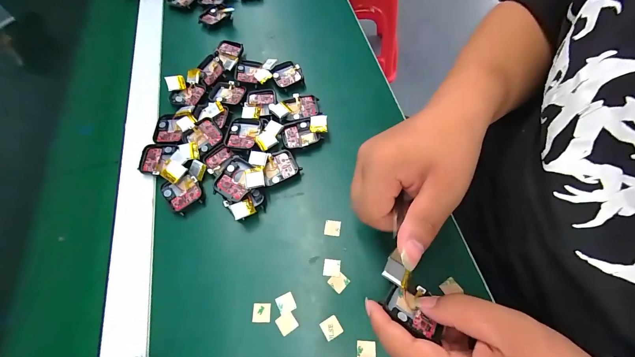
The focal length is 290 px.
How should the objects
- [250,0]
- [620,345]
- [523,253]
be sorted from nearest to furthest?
[620,345]
[523,253]
[250,0]

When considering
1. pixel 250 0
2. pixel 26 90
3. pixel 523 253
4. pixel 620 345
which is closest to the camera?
pixel 620 345

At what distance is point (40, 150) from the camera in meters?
1.130

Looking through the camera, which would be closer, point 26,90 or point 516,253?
point 516,253

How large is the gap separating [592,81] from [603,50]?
2.0 cm

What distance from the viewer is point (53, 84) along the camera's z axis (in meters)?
1.082

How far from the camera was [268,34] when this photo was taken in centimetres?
44.3

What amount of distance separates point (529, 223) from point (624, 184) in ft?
0.316

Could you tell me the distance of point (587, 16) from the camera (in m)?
0.215

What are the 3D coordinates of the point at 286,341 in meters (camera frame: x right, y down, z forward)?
(-0.027, 0.138, 0.246)

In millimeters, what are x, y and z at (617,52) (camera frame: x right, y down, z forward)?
(197, -83, 191)

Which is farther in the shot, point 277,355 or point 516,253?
point 516,253

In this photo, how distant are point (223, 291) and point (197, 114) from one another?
219mm

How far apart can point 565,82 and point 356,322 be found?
10.24 inches

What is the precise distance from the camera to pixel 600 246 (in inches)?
8.48

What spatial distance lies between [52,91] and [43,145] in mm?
215

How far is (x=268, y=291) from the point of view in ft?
0.875

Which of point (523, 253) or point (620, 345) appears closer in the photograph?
point (620, 345)

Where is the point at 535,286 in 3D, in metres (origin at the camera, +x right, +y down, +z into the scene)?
(0.205, 0.102, 0.273)

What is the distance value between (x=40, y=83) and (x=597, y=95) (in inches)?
59.04

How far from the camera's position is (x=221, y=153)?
0.329m

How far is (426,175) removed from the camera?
0.210 metres

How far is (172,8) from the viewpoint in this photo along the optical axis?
1.566 ft
